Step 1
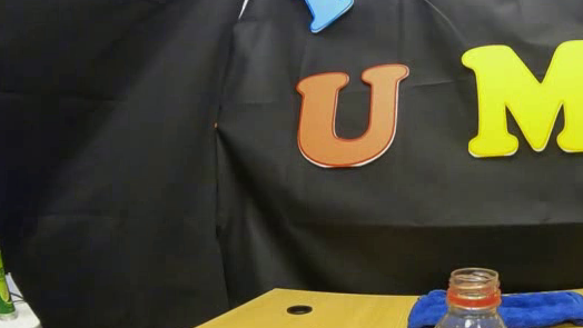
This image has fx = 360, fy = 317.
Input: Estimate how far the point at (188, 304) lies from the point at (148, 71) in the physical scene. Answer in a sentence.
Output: They're about 26.7 inches apart.
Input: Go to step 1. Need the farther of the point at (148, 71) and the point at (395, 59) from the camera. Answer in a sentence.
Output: I think the point at (148, 71).
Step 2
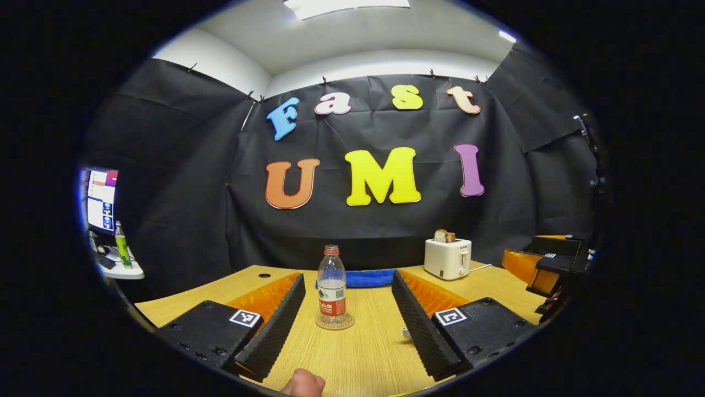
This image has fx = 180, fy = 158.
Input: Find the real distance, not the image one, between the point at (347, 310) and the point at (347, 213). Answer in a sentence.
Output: It's about 17.9 inches.
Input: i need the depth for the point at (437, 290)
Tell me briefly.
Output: 3.8 inches or so.
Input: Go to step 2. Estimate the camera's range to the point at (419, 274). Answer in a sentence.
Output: The depth is 22.6 inches.
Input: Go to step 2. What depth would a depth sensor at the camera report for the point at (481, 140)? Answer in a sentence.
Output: The point at (481, 140) sits about 27.4 inches away.
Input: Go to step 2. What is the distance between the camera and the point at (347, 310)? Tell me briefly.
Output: 13.7 inches from the camera.
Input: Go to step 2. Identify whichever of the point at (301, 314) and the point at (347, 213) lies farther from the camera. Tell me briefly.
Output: The point at (347, 213), I'd say.
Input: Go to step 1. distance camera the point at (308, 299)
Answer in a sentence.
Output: The camera is 27.6 inches from the point at (308, 299).
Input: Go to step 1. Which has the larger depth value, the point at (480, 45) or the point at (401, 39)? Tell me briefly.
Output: The point at (401, 39).
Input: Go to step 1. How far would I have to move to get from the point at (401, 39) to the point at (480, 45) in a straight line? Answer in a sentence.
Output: My estimate is 7.5 inches.
